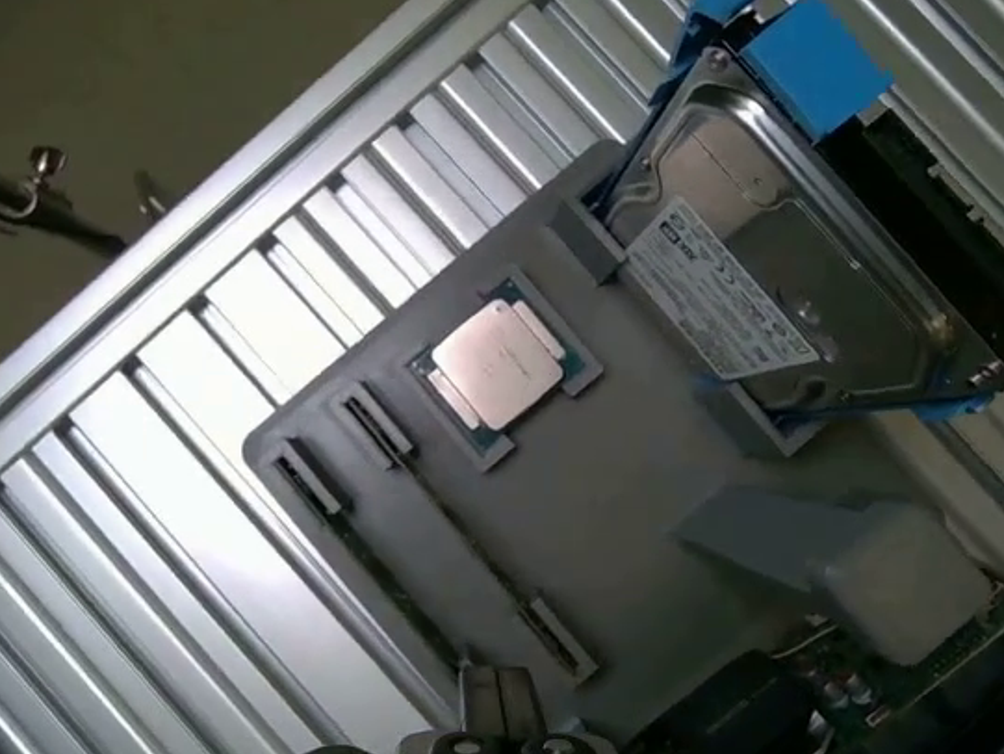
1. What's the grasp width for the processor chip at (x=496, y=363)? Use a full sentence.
To fit around the processor chip at (x=496, y=363), the fingers should spread 44 millimetres.
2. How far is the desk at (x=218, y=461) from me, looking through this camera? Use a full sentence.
The distance between the lens and the desk at (x=218, y=461) is 315 millimetres.
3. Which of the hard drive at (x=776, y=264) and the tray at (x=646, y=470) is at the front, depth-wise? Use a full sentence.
Between the hard drive at (x=776, y=264) and the tray at (x=646, y=470), the one more in the foreground is the hard drive.
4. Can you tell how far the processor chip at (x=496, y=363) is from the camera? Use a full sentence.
The processor chip at (x=496, y=363) is at a depth of 291 millimetres.
